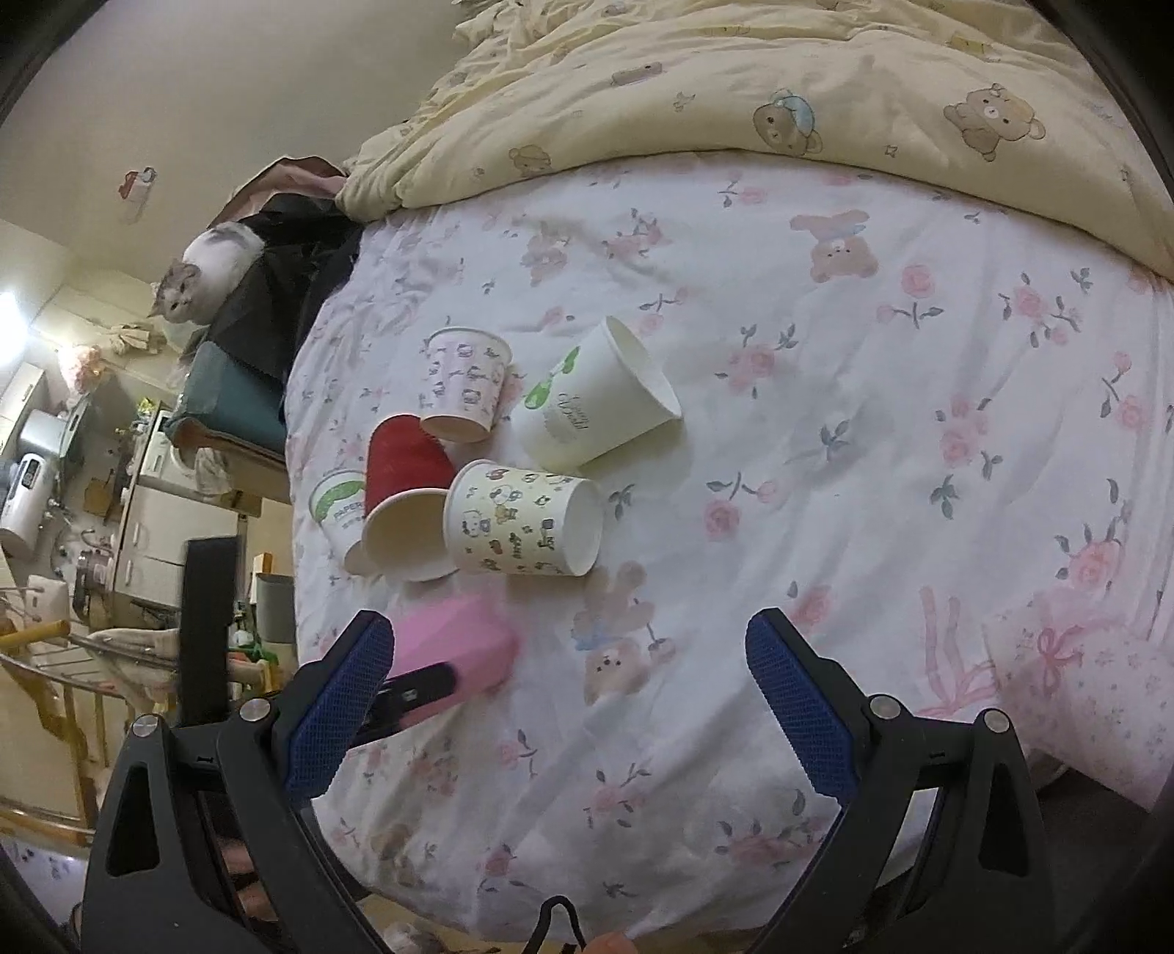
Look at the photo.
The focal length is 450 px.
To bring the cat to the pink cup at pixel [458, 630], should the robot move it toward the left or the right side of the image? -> Right
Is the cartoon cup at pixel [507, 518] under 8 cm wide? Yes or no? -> Yes
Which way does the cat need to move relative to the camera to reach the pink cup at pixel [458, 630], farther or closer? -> Closer
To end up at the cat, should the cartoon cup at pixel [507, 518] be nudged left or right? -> Left
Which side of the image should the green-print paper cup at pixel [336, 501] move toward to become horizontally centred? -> Right
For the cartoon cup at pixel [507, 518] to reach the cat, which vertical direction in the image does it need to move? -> Up
